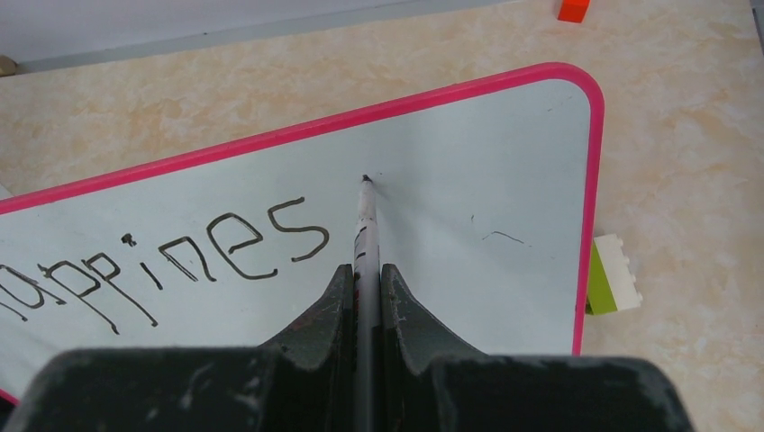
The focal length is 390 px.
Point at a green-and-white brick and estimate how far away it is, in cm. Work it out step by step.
Location: (614, 274)
Edges: (604, 234), (614, 311)
Size in pixels = √((614 - 604)² + (311 - 234)²) = 78 px
Real size ≈ 6.5 cm
Depth = focal length · real size / size in pixels = 390 · 6.5 / 78 = 32.5 cm
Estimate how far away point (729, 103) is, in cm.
37.1
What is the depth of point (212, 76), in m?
0.485
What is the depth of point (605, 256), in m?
0.333
